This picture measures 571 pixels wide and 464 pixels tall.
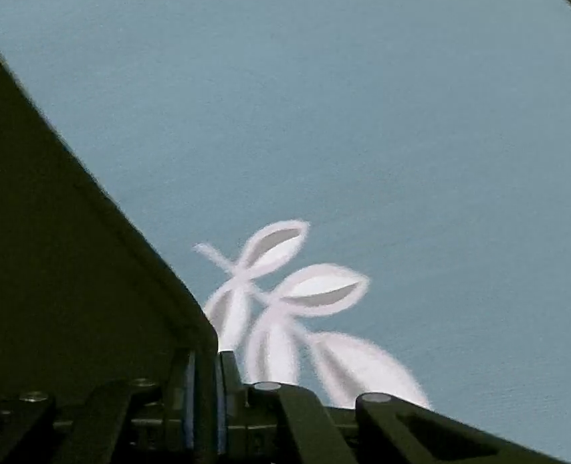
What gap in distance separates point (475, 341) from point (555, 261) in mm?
89

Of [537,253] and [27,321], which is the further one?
[537,253]

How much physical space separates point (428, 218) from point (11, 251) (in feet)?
0.63

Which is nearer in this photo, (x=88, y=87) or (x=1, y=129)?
(x=1, y=129)

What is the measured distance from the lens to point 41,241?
16.3 centimetres

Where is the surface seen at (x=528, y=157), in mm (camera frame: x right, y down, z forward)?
(163, -50, 303)

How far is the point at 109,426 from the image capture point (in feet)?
0.24

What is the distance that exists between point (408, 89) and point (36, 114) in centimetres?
21.5

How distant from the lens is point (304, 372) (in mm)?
191

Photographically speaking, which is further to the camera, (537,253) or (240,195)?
(537,253)

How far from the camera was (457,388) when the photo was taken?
0.21m

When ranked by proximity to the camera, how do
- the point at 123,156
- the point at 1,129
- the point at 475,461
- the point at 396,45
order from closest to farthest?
the point at 475,461, the point at 1,129, the point at 123,156, the point at 396,45

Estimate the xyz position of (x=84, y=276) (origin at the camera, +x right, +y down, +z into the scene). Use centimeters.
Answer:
(-6.9, 1.5, 16.3)

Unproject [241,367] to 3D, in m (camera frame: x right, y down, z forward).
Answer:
(-0.016, 0.051, 0.184)

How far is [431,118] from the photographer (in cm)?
28.8

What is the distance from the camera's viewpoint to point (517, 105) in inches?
13.05

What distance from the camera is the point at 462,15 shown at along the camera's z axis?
37.6 cm

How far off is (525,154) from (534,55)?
0.489 feet

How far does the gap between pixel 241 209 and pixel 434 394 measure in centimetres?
11.7

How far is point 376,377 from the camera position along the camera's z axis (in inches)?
7.80

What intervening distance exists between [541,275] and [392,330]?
10.9 cm

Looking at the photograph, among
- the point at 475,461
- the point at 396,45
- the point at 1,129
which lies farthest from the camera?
the point at 396,45

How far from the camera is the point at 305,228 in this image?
223mm
